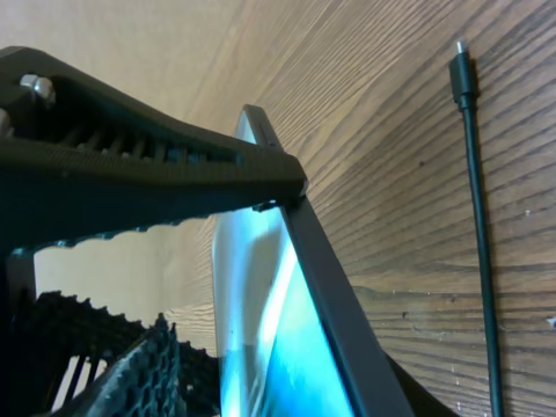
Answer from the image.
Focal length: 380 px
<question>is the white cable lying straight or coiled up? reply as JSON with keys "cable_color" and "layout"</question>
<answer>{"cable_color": "black, not white", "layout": "mostly straight"}</answer>
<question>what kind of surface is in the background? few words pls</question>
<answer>brown wood-grain surface</answer>
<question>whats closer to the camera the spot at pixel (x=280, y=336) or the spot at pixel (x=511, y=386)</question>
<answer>The spot at pixel (x=280, y=336) is nearer.</answer>
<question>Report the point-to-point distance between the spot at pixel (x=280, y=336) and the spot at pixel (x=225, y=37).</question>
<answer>Around 54.7 cm.</answer>
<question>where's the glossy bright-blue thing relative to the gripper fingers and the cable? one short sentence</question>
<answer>It's right by the gripper fingers, to the left of the cable.</answer>
